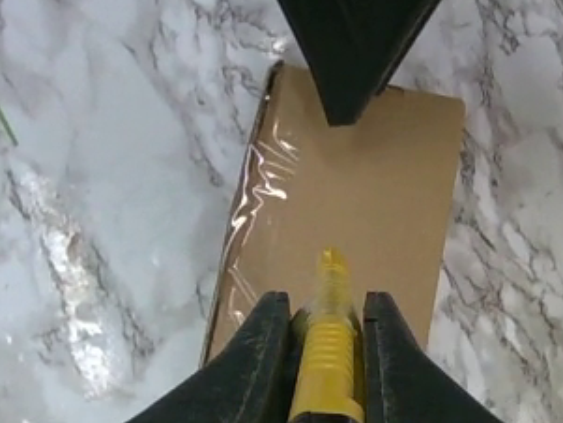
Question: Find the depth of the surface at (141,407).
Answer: 37.9 cm.

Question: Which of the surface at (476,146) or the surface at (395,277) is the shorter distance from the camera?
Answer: The surface at (395,277).

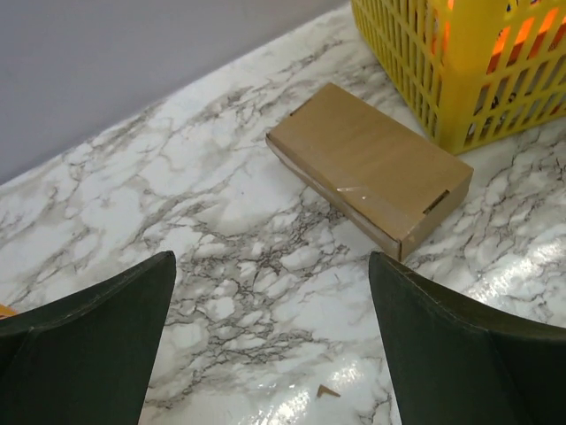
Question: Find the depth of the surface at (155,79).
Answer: 50.6 cm.

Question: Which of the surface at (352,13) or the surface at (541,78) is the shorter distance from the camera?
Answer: The surface at (541,78).

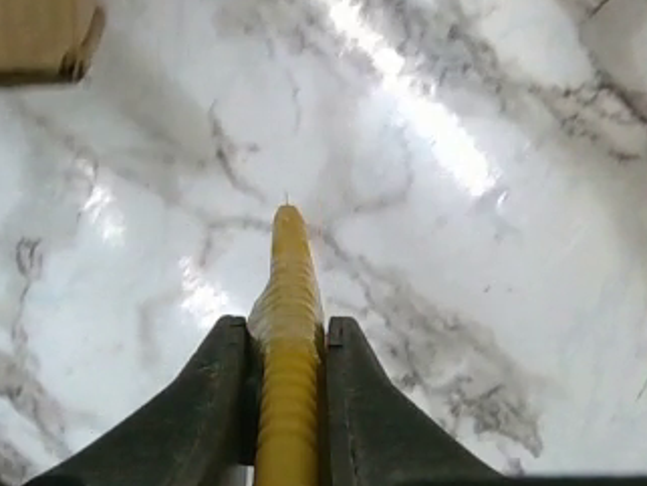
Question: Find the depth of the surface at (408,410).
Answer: 9.8 cm.

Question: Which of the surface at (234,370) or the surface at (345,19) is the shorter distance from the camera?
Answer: The surface at (234,370).

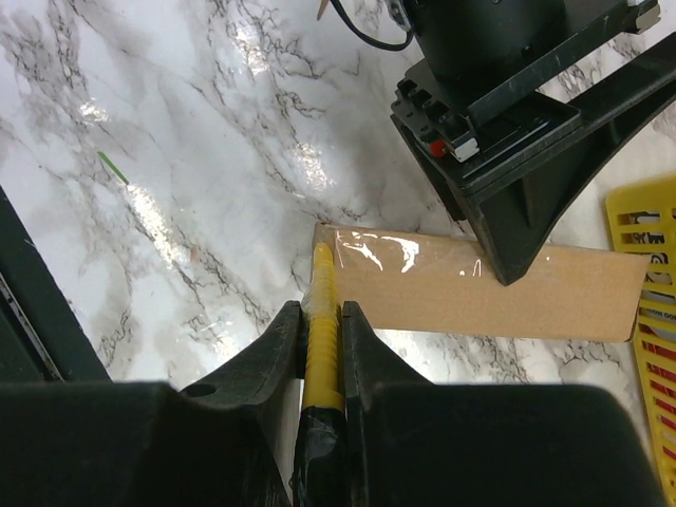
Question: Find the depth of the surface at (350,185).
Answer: 30.1 cm.

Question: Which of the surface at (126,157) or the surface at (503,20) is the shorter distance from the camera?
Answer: The surface at (503,20).

